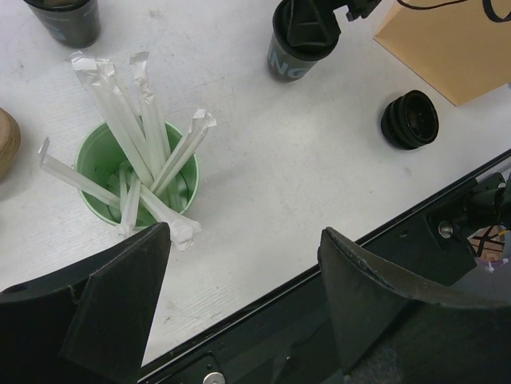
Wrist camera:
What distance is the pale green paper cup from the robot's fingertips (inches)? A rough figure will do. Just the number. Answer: 9
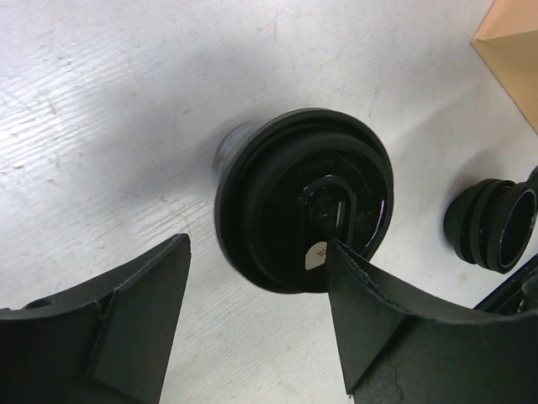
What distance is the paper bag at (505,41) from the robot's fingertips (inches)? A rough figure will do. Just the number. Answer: 11
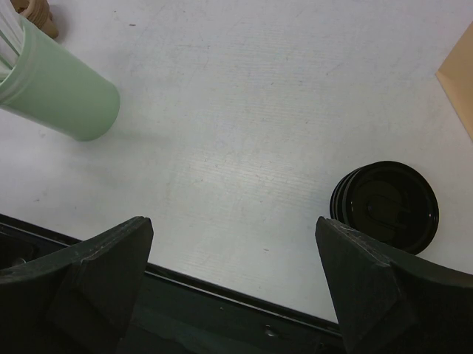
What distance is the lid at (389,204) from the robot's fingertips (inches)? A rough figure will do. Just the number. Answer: 8
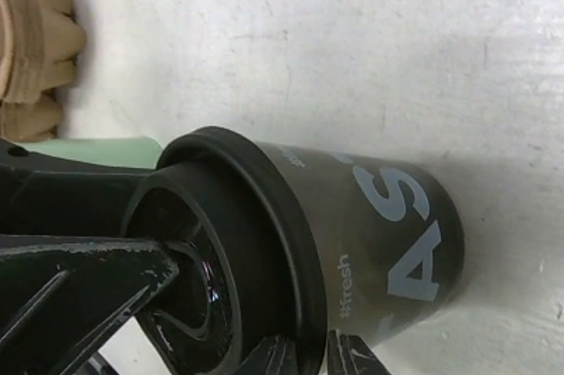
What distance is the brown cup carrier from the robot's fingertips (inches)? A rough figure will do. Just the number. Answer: 17
